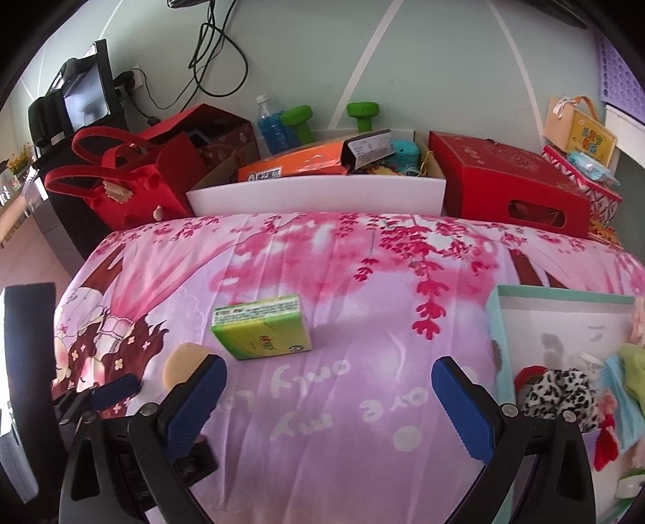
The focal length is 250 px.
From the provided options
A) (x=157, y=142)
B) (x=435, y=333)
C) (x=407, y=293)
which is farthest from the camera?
(x=157, y=142)

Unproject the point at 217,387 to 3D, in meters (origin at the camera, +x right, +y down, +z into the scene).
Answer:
(-0.049, 0.046, 0.096)

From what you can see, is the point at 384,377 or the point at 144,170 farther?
the point at 144,170

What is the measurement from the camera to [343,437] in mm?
138

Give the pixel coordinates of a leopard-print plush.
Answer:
(560, 393)

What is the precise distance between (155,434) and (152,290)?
256 millimetres

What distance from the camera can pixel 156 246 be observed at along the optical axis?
0.316 metres

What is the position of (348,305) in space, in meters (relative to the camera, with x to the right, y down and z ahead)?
(0.018, 0.018, 0.211)

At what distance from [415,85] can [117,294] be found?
693 mm

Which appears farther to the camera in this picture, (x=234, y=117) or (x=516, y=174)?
(x=234, y=117)

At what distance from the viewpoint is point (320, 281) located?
0.233 metres

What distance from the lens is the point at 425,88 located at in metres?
0.402

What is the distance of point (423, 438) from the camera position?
0.130 meters

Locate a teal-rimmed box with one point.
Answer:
(564, 300)

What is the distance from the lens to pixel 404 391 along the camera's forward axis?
0.509 ft

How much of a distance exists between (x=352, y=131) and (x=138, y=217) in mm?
522

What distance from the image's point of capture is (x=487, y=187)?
31.0cm

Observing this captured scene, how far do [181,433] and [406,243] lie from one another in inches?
9.95

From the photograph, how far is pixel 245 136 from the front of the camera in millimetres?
518

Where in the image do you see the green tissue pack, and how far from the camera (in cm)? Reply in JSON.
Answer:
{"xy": [262, 326], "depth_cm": 15.6}
